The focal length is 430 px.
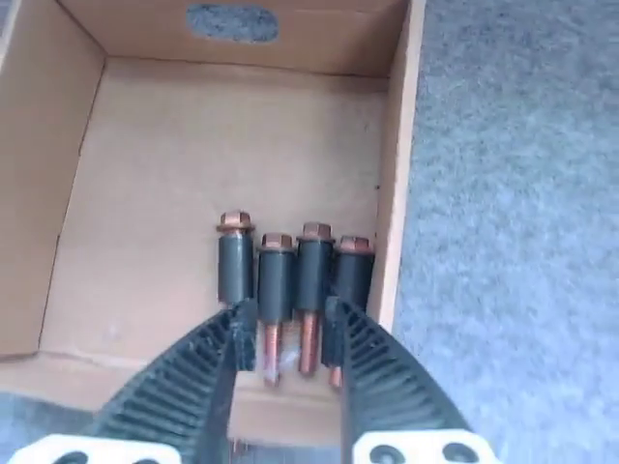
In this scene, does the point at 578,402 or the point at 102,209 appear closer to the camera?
the point at 578,402

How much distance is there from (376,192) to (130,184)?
0.469 ft

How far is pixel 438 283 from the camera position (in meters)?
0.224

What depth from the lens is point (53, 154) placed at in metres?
0.237

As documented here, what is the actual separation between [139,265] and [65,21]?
0.134m

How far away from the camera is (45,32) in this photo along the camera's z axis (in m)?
0.217

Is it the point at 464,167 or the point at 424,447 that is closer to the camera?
the point at 424,447

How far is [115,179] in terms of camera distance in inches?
10.11

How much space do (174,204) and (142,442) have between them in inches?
7.47

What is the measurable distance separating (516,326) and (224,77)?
0.210m

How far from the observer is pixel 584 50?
231mm

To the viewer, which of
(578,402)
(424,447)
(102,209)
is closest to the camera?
(424,447)

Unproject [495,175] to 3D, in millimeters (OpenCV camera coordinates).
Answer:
(93, -29, 227)

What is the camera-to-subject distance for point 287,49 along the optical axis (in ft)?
0.764

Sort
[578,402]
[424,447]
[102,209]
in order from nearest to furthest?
[424,447]
[578,402]
[102,209]

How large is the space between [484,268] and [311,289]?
8.8 centimetres

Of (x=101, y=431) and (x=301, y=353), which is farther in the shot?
(x=301, y=353)

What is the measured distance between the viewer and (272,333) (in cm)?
22.3

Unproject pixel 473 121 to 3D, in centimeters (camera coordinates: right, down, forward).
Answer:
(8.3, -5.9, 23.3)

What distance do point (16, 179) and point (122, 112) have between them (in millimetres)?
74

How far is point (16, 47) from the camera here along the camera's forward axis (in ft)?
0.660

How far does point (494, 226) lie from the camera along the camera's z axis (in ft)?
0.733

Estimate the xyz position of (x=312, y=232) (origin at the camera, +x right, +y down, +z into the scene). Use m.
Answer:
(-0.002, 0.000, 0.223)
